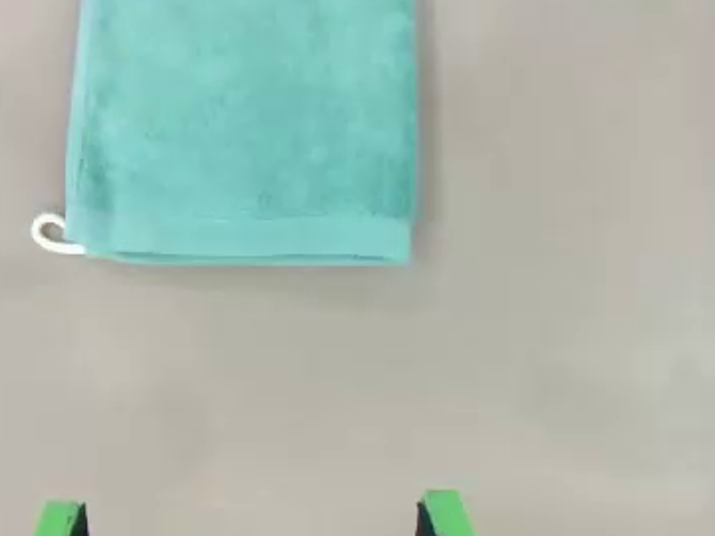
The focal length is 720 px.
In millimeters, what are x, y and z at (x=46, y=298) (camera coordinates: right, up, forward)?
(-159, -14, 345)

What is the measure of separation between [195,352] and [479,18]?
0.224 metres

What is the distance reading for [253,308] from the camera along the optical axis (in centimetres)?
34.7

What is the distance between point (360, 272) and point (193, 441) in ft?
0.384

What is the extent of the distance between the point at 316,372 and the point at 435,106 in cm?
14.4

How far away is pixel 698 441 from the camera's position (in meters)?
0.349

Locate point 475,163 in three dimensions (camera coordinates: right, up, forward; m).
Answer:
(0.059, 0.052, 0.354)

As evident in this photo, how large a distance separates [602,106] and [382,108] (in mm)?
118

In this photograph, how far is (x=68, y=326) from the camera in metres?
0.344

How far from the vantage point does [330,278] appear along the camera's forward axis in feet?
1.144

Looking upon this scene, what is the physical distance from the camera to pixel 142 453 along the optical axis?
341mm

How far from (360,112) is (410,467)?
0.571 ft

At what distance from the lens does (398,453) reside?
0.344 m

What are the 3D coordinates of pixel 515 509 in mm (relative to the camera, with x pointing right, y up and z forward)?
(82, -119, 344)

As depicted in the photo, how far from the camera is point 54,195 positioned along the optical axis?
0.349 m

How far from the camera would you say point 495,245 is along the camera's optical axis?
351 mm

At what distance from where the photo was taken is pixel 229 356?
0.345 m

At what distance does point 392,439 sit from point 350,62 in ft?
0.610
